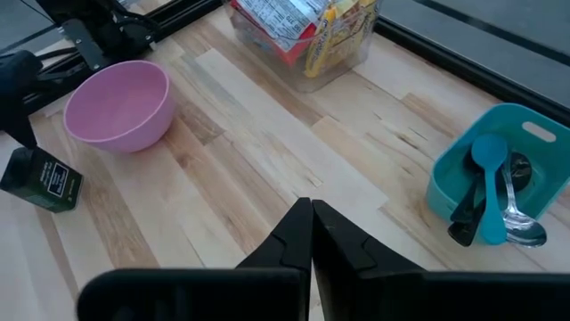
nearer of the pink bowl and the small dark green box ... the small dark green box
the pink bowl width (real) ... 5.8 inches
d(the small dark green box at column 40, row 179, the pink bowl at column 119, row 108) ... 6.0 inches
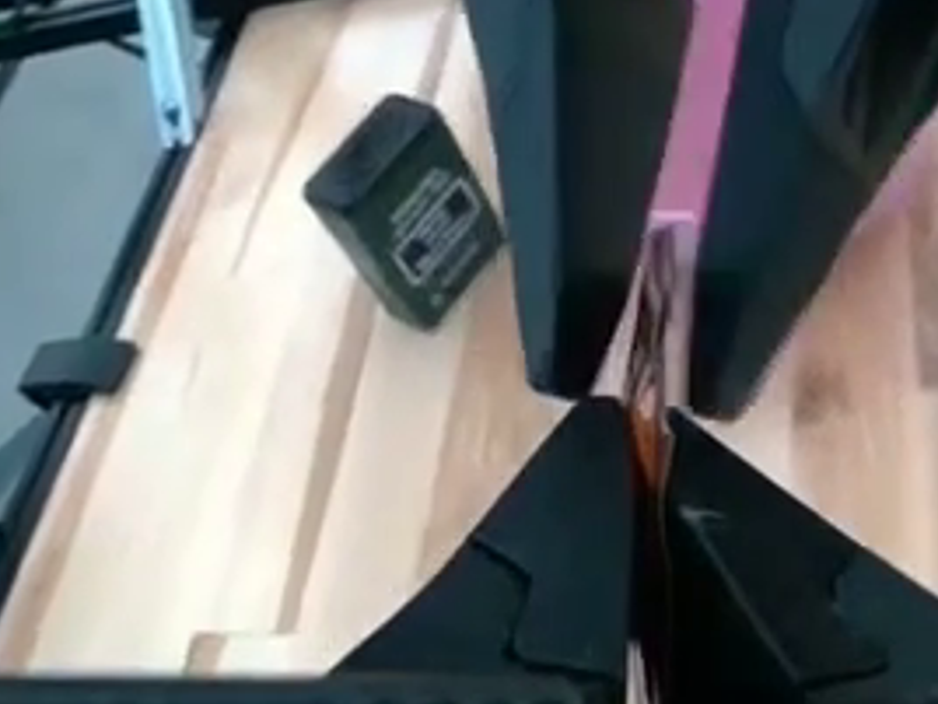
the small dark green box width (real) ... 2.3 inches
